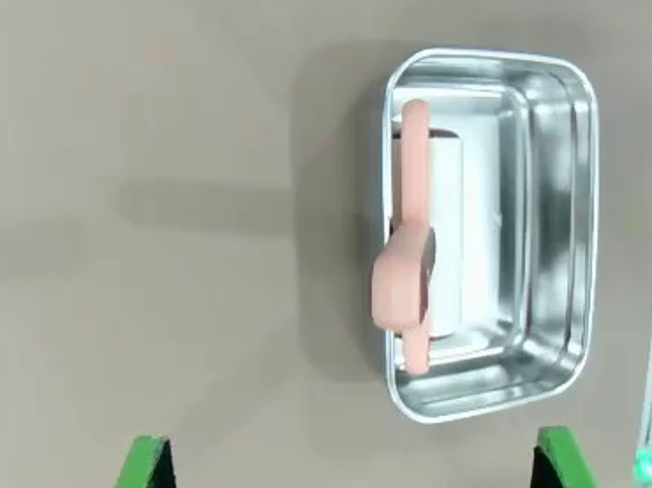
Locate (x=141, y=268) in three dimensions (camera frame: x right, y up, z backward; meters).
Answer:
(-0.092, -0.012, -0.313)

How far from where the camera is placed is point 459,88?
0.35 metres

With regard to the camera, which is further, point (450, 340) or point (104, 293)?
point (450, 340)

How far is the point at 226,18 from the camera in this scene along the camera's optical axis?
12.18 inches

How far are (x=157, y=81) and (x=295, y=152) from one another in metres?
0.08

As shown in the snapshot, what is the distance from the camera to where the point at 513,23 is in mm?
361

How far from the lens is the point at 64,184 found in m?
0.29

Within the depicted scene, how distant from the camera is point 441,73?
0.32 meters

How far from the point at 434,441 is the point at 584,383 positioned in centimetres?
12.1

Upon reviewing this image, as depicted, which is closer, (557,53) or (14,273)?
(14,273)

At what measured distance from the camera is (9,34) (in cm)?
27.6

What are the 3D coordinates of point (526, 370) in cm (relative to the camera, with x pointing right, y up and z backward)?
(11.7, -7.4, -35.7)

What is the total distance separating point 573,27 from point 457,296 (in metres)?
0.20

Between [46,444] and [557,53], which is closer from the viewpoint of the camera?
[46,444]

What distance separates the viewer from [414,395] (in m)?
0.33

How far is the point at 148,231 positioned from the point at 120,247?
16 millimetres

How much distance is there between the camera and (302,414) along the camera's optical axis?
0.35 m

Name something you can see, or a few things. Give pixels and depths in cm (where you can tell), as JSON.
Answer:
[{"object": "pink-handled roller", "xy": [407, 242]}, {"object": "tan matte counter", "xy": [46, 191], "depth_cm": 29.2}]
